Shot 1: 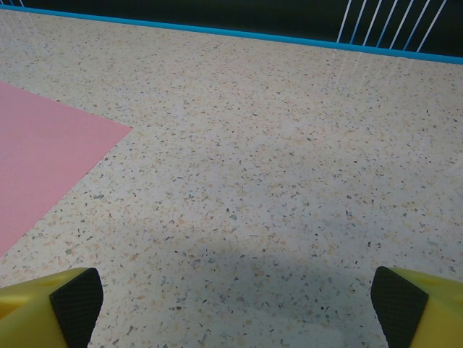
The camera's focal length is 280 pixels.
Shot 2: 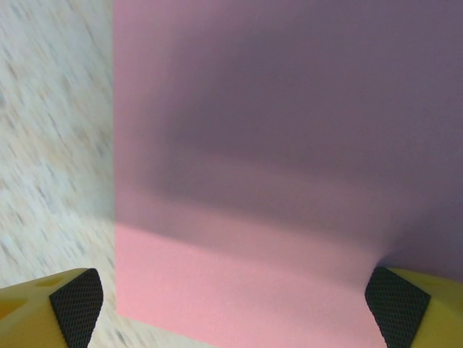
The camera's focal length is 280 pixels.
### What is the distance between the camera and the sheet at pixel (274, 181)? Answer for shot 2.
about 9.4 centimetres

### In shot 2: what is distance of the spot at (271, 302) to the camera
about 10.4 centimetres

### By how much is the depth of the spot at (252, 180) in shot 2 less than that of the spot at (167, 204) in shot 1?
11.2 centimetres

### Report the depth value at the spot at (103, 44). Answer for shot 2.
about 10.2 centimetres

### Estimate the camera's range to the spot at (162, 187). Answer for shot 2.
about 10.7 centimetres

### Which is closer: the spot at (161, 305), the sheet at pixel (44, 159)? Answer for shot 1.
the spot at (161, 305)

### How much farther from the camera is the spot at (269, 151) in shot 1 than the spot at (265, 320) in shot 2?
13.8 centimetres

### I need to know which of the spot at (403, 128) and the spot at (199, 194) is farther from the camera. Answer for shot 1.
the spot at (403, 128)

